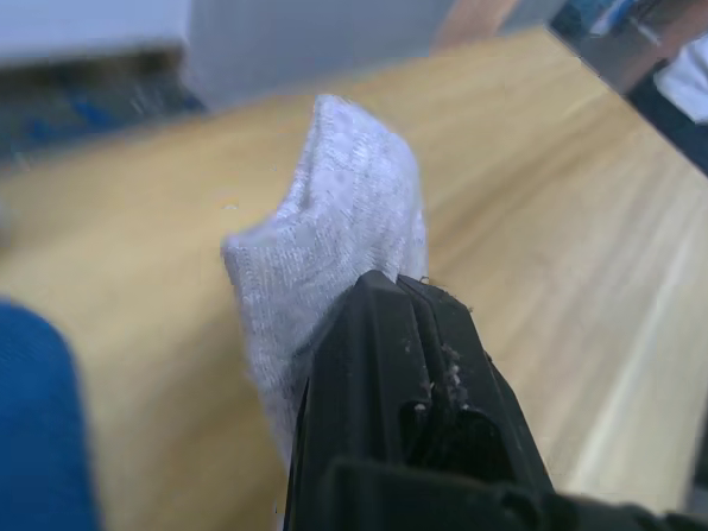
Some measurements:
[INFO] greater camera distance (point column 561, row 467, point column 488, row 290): point column 488, row 290
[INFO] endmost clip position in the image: Endmost clip not visible.
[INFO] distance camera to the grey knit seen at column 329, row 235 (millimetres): 88
